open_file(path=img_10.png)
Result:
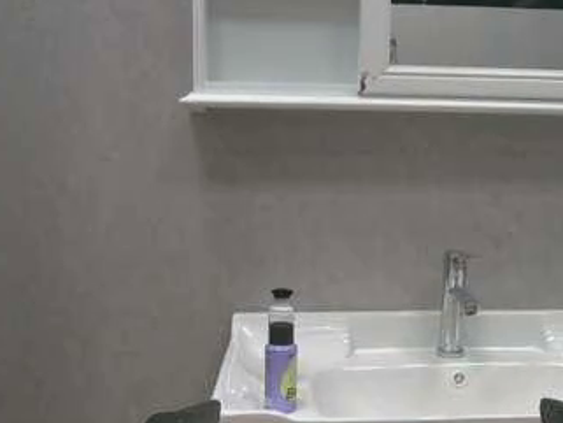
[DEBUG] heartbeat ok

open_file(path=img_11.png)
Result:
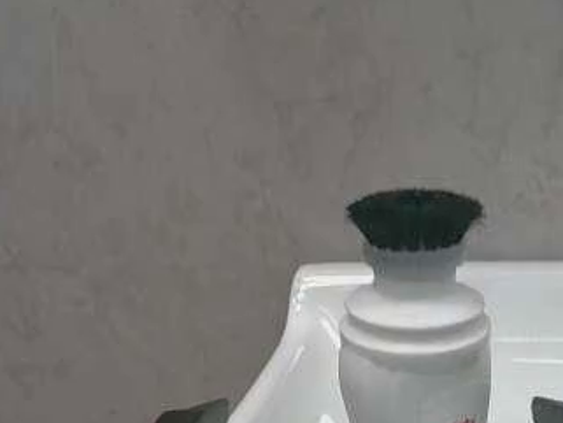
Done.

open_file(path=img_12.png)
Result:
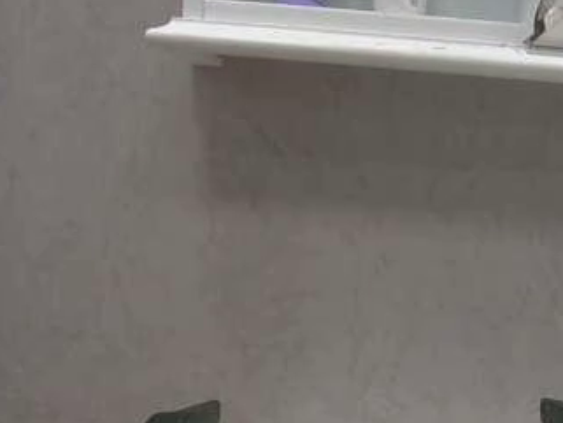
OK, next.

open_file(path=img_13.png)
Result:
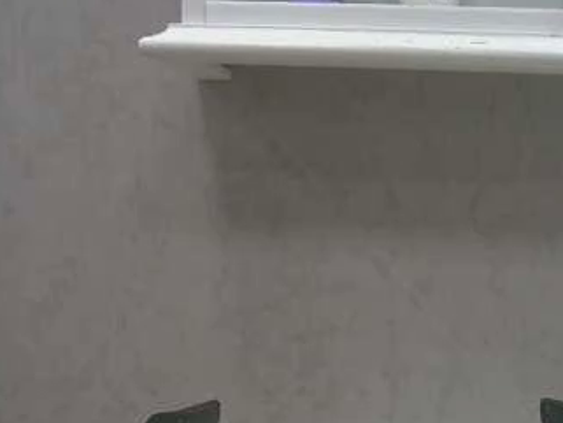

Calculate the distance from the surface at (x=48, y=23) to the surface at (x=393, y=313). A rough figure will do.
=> 39 centimeters
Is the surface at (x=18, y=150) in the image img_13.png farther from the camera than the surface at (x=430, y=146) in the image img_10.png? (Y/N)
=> N
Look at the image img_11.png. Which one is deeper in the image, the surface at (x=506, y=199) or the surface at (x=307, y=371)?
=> The surface at (x=506, y=199)
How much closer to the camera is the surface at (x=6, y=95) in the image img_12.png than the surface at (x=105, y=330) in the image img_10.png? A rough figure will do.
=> 61 centimeters
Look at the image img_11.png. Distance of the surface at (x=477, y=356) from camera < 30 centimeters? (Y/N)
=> Y
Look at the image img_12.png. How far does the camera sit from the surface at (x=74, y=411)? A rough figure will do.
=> 73 centimeters
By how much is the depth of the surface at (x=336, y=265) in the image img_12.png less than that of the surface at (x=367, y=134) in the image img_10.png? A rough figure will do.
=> 60 centimeters
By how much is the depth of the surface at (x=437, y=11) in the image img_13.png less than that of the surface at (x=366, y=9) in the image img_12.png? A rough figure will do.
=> 17 centimeters
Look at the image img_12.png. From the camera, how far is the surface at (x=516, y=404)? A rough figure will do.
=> 66 centimeters
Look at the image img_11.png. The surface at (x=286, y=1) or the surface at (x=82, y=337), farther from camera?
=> The surface at (x=82, y=337)
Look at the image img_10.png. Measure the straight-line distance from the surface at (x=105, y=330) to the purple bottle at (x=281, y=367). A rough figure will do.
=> 51 centimeters
